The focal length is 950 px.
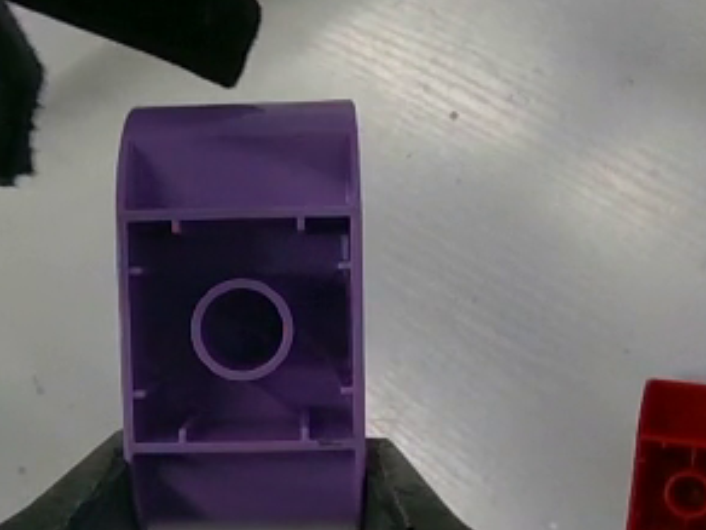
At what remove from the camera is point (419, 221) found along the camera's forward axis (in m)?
0.37

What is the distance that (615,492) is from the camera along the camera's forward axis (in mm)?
336

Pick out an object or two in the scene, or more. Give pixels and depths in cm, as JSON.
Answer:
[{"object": "purple brick", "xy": [240, 342], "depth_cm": 12.5}, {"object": "red brick", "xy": [692, 487], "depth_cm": 27.5}]

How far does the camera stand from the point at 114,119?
16.84 inches

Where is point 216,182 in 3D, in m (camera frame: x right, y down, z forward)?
(-0.018, -0.011, 0.123)

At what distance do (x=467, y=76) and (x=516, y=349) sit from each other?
106mm

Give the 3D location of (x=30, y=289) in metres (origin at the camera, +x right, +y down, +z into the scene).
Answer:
(-0.151, 0.011, 0.435)

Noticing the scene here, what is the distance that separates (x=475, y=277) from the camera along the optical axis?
362 millimetres

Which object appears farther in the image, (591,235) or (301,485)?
(591,235)

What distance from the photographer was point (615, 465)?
33.7 centimetres

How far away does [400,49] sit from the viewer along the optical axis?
15.08 inches

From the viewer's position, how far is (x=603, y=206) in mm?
349

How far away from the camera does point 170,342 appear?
0.12m

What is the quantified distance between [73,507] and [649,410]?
0.707 ft

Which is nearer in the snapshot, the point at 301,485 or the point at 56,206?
the point at 301,485

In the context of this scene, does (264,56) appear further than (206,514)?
Yes

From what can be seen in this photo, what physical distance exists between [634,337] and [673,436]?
2.69 inches

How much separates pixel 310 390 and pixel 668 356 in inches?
9.42
